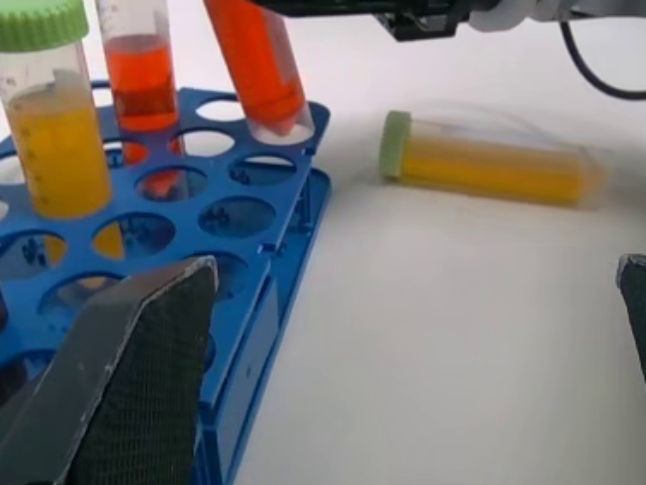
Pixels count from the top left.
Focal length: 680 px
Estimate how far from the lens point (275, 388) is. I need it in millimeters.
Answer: About 246 millimetres
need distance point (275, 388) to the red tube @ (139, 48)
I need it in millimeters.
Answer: About 157 millimetres
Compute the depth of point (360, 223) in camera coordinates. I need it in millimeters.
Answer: About 326 millimetres
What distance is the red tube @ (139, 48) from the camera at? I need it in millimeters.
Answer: About 293 millimetres
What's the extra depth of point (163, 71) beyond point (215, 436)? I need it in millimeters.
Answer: About 114 millimetres
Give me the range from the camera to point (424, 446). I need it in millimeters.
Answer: About 224 millimetres
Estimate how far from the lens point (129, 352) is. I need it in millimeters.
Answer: About 71 millimetres
